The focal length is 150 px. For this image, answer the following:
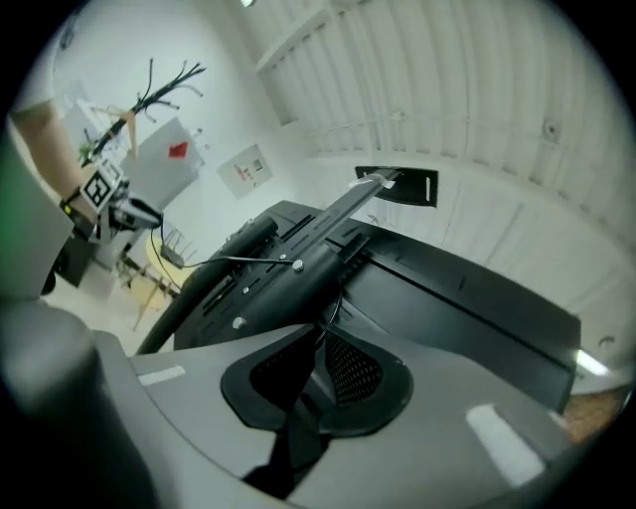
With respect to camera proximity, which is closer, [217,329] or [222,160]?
[217,329]

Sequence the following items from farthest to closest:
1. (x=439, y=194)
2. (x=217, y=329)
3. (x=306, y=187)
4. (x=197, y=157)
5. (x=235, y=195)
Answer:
(x=306, y=187), (x=235, y=195), (x=439, y=194), (x=197, y=157), (x=217, y=329)

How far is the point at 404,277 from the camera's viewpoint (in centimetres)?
24.9

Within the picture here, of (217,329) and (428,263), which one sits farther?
(428,263)

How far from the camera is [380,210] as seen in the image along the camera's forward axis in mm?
1978

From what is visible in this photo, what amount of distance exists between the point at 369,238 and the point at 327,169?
87.85 inches

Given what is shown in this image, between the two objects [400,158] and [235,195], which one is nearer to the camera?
[400,158]

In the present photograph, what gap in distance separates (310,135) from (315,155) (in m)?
0.30

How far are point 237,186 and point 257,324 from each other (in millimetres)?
1958

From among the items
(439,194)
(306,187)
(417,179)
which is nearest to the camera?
(417,179)

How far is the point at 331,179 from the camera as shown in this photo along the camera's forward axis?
88.12 inches

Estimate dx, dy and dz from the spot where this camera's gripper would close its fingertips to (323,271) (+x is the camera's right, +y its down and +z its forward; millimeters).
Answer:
(10, -31, 58)

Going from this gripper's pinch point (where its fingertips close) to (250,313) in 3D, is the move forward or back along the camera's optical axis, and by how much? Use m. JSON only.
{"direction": "forward", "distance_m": 0.041}

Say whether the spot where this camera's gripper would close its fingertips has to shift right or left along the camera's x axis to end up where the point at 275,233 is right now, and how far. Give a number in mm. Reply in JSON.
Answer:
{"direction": "left", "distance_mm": 102}

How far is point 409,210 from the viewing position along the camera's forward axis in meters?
1.59

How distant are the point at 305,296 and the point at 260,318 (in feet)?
0.18

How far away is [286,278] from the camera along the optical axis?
16.0 centimetres

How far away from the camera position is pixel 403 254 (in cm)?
28.6

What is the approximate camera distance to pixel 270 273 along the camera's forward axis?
247mm

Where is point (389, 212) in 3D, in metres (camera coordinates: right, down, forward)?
(0.908, -0.536, 1.872)

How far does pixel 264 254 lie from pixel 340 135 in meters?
1.88

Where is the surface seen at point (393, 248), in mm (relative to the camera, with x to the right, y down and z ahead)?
(157, -9, 310)

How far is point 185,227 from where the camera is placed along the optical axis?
139.8 centimetres

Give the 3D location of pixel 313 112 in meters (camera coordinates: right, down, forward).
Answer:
(-0.096, -1.751, 1.479)

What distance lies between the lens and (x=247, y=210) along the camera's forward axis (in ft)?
5.99

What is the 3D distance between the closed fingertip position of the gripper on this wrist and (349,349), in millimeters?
38

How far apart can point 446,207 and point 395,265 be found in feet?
4.95
